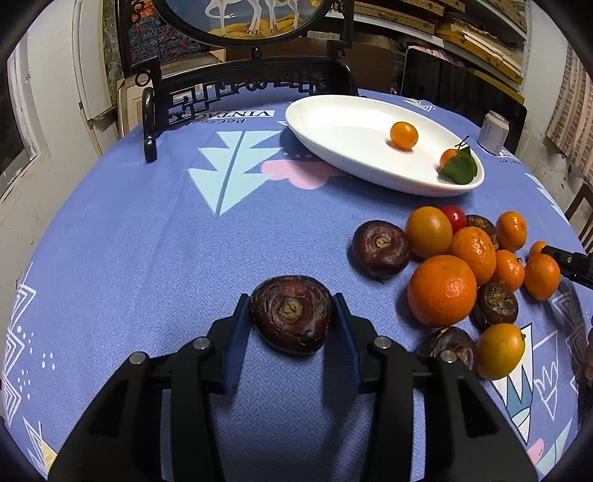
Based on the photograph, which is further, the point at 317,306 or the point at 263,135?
the point at 263,135

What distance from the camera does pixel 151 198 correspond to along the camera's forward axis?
0.613ft

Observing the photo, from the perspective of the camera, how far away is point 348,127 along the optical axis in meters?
0.279

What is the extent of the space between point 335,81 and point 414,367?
47.4 cm

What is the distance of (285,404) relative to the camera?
92mm

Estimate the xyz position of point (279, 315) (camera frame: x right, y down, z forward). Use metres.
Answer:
(-0.007, 0.035, 0.104)

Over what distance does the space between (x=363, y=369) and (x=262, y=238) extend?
0.373 ft

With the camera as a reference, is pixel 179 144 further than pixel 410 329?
Yes

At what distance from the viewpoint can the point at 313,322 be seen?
0.332 feet

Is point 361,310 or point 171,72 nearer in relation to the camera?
point 361,310

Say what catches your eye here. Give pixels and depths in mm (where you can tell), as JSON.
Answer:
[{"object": "green leaf", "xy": [460, 169], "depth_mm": 187}, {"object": "white oval plate", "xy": [344, 125], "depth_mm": 283}, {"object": "dark brown water chestnut", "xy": [291, 320]}]

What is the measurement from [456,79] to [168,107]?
2466 mm

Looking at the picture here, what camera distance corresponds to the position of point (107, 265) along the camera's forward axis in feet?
0.448

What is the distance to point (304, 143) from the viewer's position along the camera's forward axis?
0.201 metres

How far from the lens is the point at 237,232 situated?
0.533 feet

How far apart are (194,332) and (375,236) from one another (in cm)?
12.5

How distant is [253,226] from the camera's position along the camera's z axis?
167 mm

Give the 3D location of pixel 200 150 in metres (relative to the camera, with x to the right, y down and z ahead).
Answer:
(-0.111, -0.108, 0.239)
